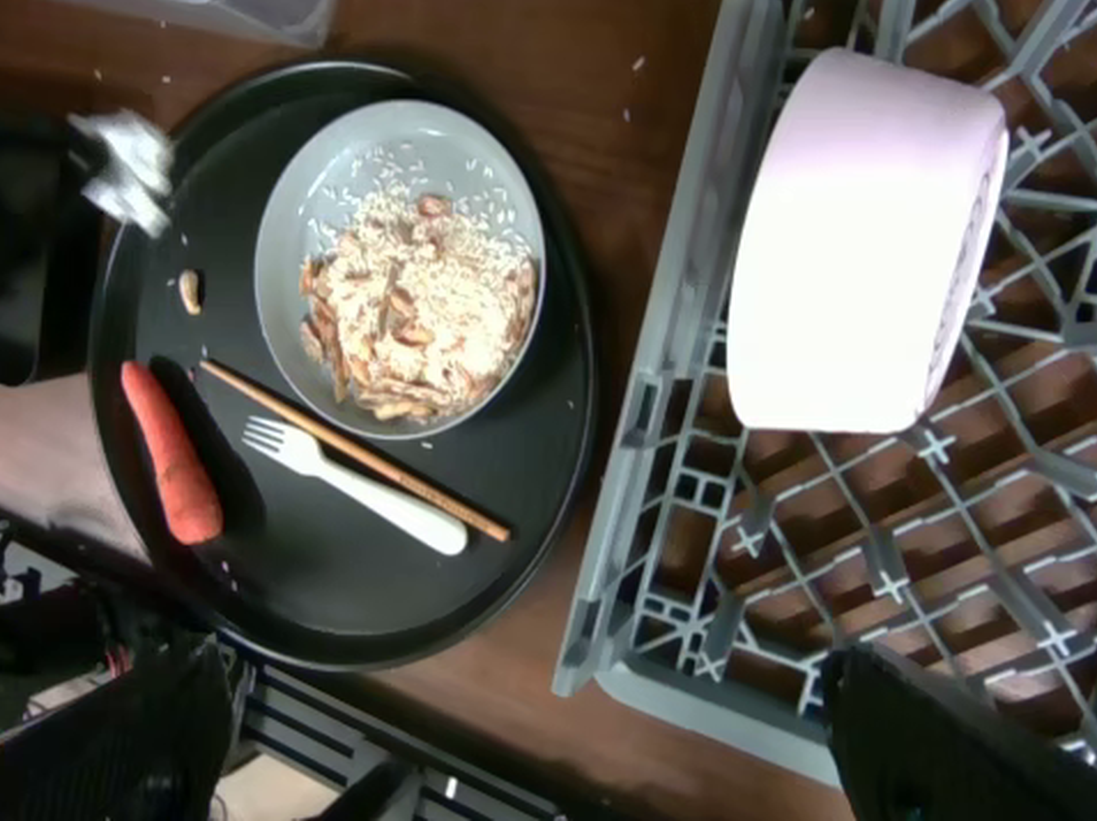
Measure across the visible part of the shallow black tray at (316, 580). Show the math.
Real span ~ 35.7 cm
Edge pixels: (342, 63), (342, 668)
Span in pixels = 668 - 63 = 605 px
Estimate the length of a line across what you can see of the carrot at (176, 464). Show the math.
Real span ~ 12.4 cm
Edge pixels: (145, 369), (203, 542)
Span in pixels = sqrt((203 - 145)**2 + (542 - 369)**2) = 182 px
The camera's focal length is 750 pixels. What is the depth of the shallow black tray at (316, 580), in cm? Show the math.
Depth = focal length * real span / span in pixels = 750 * 35.7 / 605 = 44.3 cm
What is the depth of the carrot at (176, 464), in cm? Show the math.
Depth = focal length * real span / span in pixels = 750 * 12.4 / 182 = 51.1 cm
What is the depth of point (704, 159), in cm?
27.9
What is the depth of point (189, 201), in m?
0.491
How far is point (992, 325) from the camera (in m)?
0.320
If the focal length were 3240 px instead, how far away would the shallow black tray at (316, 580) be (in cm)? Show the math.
Depth = focal length * real span / span in pixels = 3240 * 35.7 / 605 = 191.2 cm
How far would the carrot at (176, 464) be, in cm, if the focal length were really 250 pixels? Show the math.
Depth = focal length * real span / span in pixels = 250 * 12.4 / 182 = 17.0 cm
